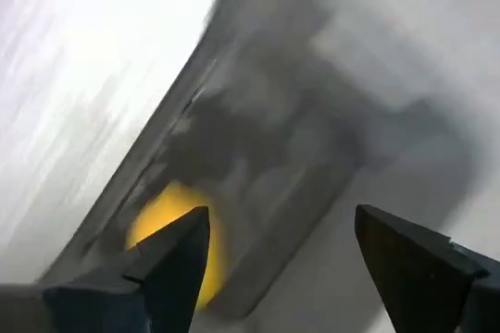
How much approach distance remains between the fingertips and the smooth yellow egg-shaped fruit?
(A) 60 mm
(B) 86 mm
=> B
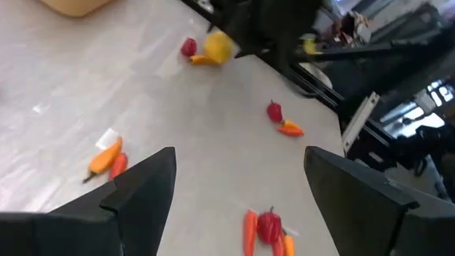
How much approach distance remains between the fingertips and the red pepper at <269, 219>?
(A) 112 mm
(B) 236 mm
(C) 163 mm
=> C
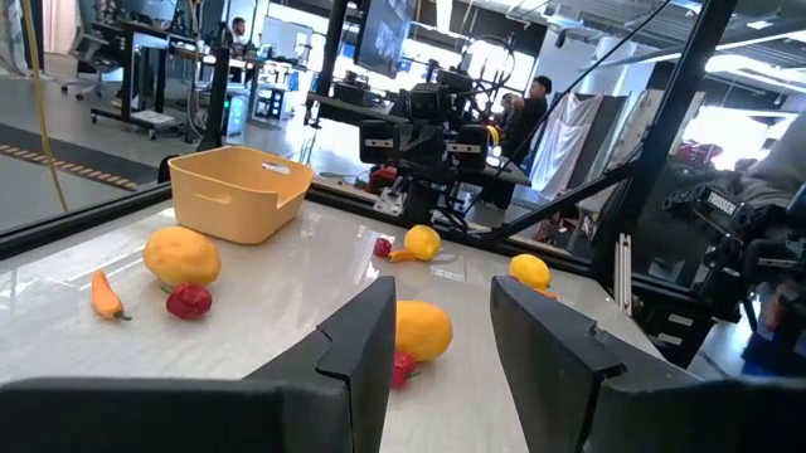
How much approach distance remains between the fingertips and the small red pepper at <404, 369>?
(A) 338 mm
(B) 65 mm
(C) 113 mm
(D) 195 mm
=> D
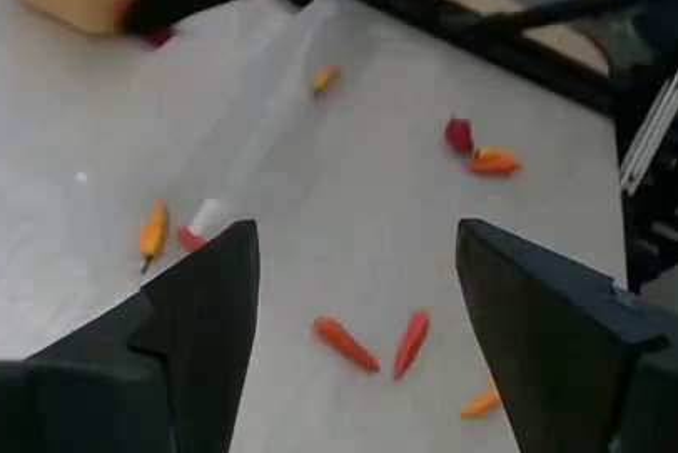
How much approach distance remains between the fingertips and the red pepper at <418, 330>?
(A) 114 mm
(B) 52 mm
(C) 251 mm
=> C
